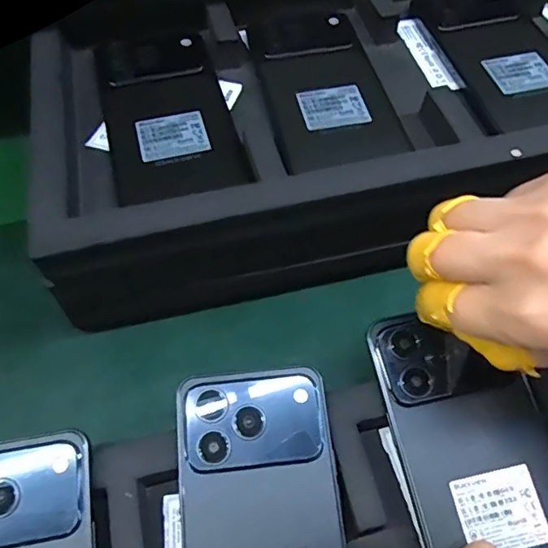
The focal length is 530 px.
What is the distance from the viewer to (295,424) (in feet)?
0.87

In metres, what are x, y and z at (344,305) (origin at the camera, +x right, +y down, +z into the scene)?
(0.048, 0.021, 0.360)

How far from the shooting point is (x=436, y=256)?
21.9 centimetres

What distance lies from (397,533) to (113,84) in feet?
1.02

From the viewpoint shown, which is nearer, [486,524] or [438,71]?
[486,524]

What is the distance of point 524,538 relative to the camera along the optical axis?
25.1cm

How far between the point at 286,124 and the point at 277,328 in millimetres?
129

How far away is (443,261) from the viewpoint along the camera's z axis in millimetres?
217

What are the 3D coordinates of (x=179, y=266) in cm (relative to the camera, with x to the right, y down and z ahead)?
(-5.4, -0.4, 30.0)

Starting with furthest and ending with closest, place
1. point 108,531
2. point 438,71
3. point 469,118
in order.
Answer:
point 438,71, point 469,118, point 108,531

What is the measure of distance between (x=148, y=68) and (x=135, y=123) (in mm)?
53

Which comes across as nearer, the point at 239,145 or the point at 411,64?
the point at 239,145

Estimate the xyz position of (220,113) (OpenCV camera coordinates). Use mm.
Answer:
(-33, -99, 326)

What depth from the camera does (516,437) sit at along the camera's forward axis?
0.879 ft

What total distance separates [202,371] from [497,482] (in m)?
0.17

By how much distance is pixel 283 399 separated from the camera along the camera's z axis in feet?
0.88

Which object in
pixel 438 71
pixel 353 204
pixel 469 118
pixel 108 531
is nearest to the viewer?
pixel 108 531

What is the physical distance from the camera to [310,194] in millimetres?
281

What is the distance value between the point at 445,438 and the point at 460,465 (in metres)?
0.01

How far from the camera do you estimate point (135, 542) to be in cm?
25.1

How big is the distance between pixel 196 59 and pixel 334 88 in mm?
96

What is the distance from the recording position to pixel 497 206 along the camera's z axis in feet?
0.70
